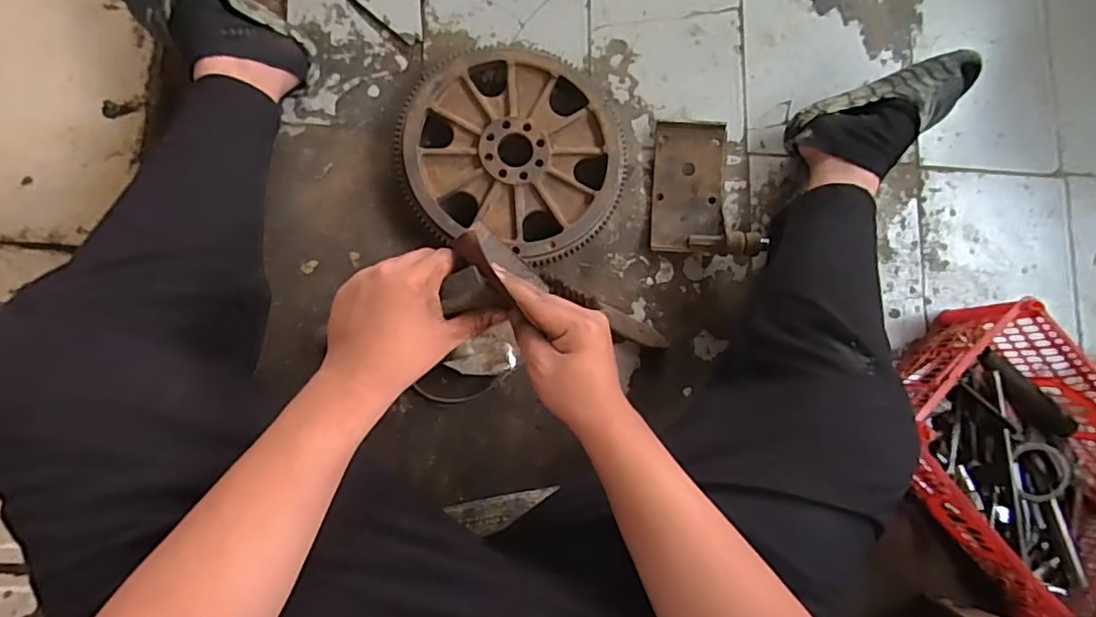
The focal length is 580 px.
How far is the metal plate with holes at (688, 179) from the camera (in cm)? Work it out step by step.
Edge pixels: (689, 122), (686, 252)
Physical span: about 19.8 cm
Span in pixels = sqrt((689 - 686)^2 + (252 - 122)^2) = 130 px
Depth = focal length * physical span / span in pixels = 580 * 19.8 / 130 = 88.3 cm
